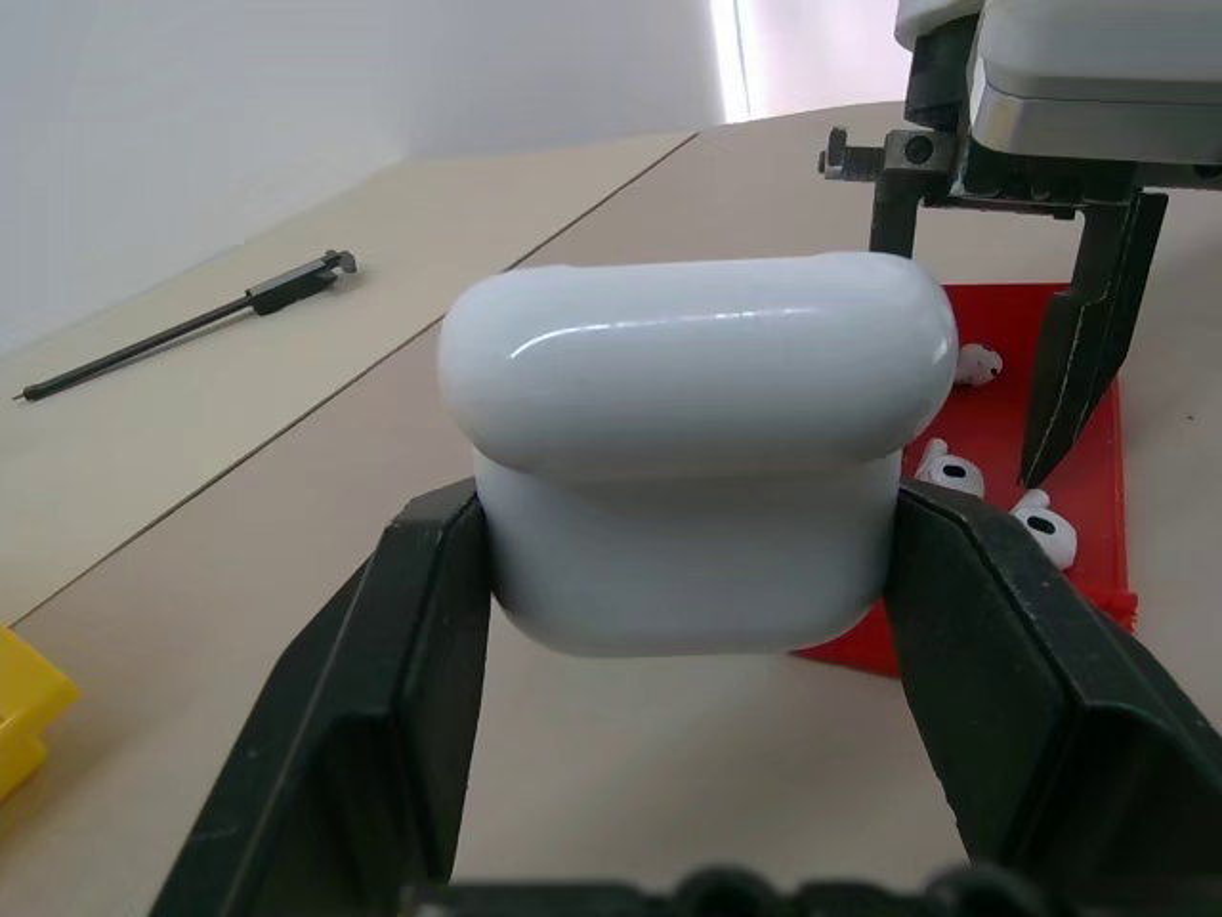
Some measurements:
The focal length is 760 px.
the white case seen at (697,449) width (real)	0.047 meters.
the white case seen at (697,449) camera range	0.075 meters.
